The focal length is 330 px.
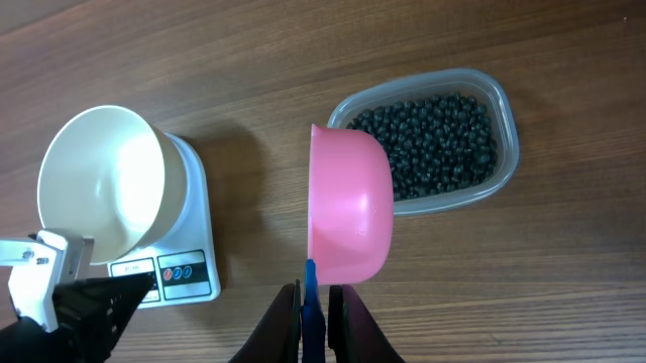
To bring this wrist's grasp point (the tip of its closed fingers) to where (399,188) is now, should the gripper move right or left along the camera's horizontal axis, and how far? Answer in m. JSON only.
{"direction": "right", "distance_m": 0.076}

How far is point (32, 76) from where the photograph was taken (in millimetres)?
526

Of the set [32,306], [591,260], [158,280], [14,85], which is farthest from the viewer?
[14,85]

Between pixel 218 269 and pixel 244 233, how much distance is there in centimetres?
5.7

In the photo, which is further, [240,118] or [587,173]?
[240,118]

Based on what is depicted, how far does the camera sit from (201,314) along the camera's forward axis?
40.5 centimetres

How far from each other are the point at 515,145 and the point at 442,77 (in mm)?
85

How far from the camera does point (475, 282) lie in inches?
13.02

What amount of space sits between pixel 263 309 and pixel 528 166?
32.8 centimetres

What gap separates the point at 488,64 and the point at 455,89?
85mm

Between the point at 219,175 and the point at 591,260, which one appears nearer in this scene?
the point at 591,260

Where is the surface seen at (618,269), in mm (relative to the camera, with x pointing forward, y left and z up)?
(302, -278, -83)

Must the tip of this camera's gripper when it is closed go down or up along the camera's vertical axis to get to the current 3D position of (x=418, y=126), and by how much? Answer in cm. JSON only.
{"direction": "up", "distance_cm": 8.7}

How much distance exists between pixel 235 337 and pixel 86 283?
0.564ft

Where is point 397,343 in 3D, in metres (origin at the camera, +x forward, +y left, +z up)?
(0.344, -0.082, -0.172)

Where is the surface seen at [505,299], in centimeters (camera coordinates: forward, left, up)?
(32.3, -18.4, -11.8)

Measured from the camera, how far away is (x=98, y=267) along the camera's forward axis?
45.2 cm

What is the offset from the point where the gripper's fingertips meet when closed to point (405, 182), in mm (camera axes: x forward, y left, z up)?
(218, -82, 34)

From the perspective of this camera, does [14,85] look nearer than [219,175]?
No

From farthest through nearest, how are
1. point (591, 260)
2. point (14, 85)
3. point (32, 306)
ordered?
point (14, 85), point (591, 260), point (32, 306)

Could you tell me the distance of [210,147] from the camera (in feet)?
1.399

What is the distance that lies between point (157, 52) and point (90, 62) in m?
0.124

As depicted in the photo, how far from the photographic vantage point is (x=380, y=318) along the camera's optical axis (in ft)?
1.152

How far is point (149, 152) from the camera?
1.302ft

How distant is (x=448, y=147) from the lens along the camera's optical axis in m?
0.305

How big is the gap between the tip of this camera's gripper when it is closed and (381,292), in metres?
0.281

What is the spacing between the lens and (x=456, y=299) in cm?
33.4
